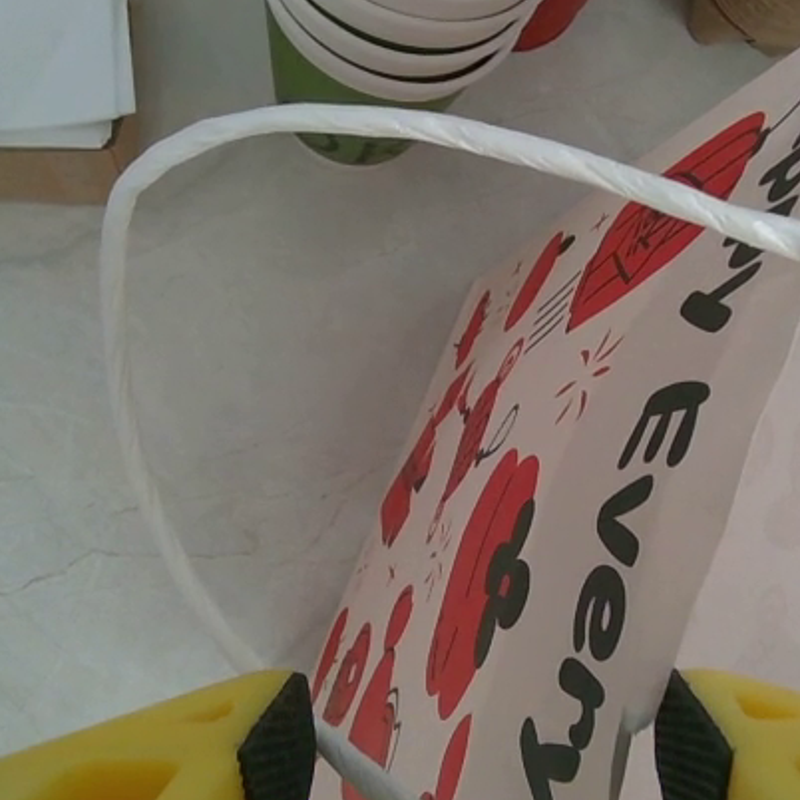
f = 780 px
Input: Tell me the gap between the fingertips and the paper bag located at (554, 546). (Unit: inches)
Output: Approximately 1.6 inches
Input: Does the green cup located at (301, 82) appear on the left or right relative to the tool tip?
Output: Left
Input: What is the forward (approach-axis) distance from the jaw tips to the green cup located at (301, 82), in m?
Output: Approximately 0.223 metres
